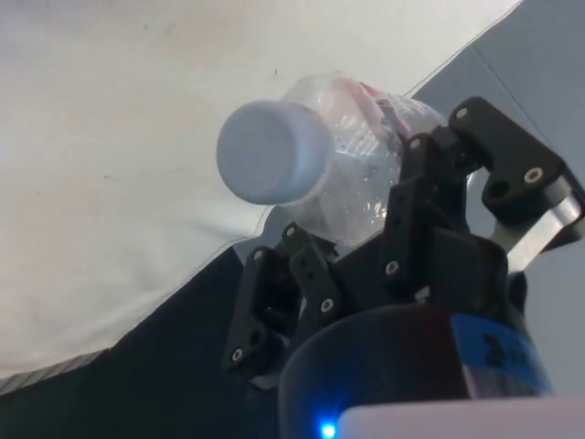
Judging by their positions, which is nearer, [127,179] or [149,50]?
[149,50]

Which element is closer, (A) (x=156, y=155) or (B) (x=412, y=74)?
(A) (x=156, y=155)

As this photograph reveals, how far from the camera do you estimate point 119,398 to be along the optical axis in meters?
1.021

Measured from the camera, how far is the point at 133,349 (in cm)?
106.2

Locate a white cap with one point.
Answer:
[272, 152]

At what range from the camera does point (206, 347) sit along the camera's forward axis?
4.028 ft

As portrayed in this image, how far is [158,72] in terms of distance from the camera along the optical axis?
36.9 cm

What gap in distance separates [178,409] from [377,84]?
78.1 cm

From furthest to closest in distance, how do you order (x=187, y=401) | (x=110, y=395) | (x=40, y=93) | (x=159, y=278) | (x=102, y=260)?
(x=187, y=401)
(x=110, y=395)
(x=159, y=278)
(x=102, y=260)
(x=40, y=93)

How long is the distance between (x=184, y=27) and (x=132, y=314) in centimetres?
60.8

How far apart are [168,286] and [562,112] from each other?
0.843 m

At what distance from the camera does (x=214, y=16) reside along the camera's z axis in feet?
1.149

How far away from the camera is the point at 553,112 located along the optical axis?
1.128 metres

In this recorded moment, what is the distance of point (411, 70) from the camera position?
0.614 meters

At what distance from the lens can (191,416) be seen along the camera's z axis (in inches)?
43.71

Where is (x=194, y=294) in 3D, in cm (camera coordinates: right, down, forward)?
(-22.8, 14.7, 126.8)

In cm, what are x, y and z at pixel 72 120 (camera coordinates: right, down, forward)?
(-14.4, -7.1, 36.3)

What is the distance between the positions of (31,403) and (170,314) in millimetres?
311
